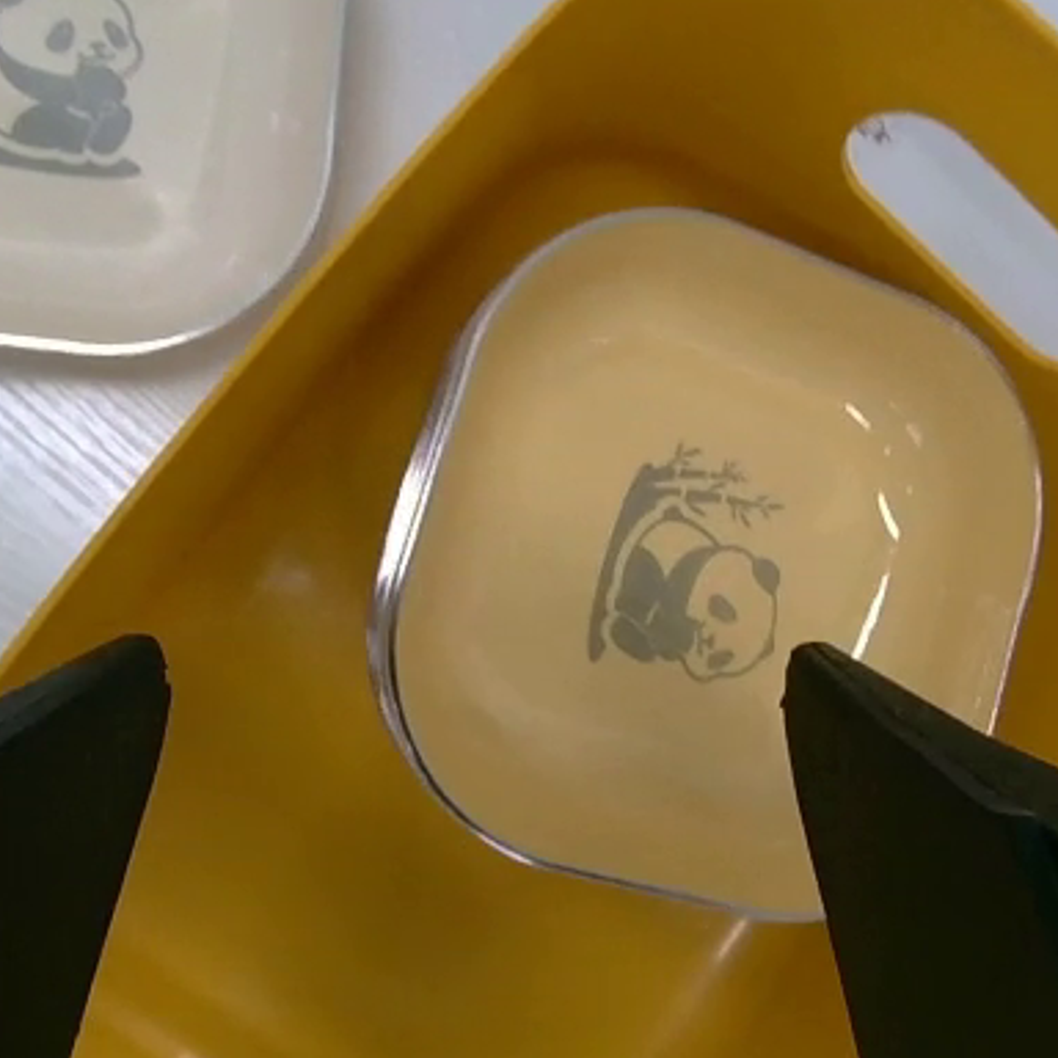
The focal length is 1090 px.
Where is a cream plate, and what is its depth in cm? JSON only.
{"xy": [712, 450], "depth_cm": 25.8}
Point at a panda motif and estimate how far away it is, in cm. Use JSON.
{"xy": [42, 92], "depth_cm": 25.5}
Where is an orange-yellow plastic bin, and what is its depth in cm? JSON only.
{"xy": [351, 1001], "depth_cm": 27.4}
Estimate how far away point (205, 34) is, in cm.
26.4
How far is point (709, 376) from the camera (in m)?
0.256
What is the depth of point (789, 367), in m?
0.256
